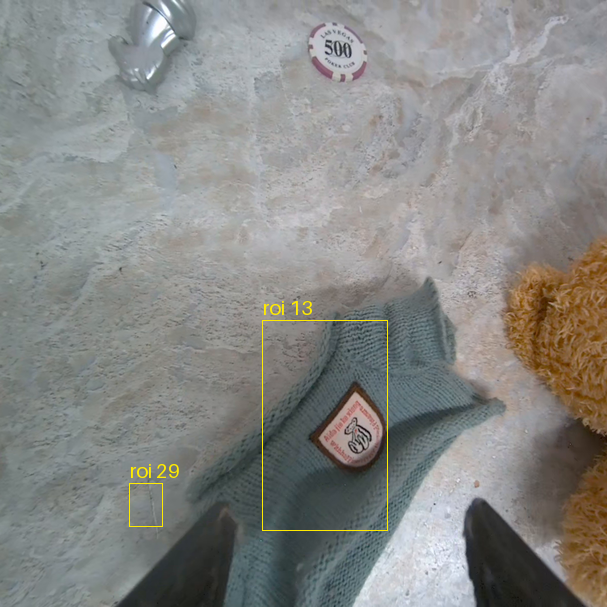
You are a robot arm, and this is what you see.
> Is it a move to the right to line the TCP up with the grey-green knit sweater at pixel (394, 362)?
Yes
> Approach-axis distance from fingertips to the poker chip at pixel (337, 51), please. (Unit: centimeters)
21.8 centimetres
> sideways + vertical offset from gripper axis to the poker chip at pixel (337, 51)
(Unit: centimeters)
Left 0.3 centimetres, up 13.8 centimetres
